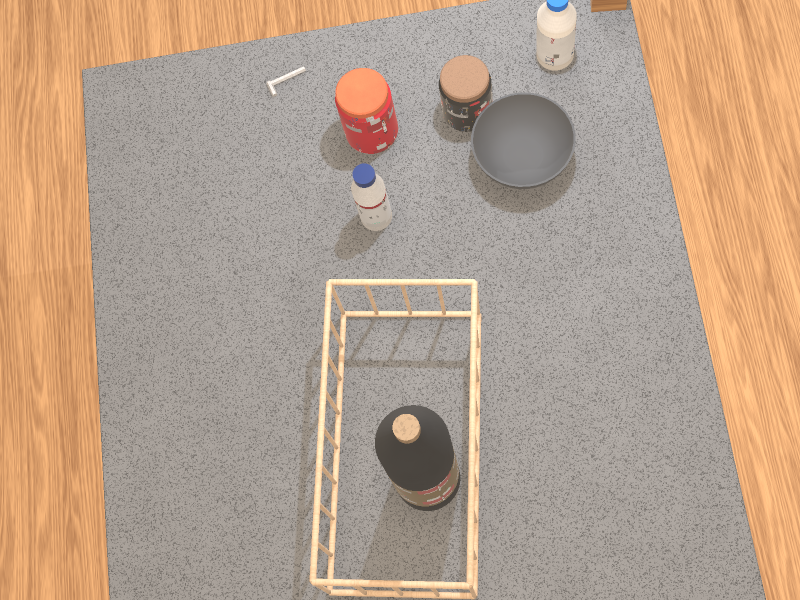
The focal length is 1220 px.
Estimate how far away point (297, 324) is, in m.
1.726
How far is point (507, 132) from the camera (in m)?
1.781
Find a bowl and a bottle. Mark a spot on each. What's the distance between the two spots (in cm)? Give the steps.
Bowl: at (523, 140), depth ≈ 177.8 cm
Bottle: at (556, 34), depth ≈ 171.8 cm
Difference in the image plane ≈ 14.7 cm
Depth difference = 177.8 - 171.8 = 6.0 cm
Total distance = √(difference in the image plane² + depth difference²) = √(14.7² + 6.0²) = 15.9 cm
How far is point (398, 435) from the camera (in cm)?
134.2
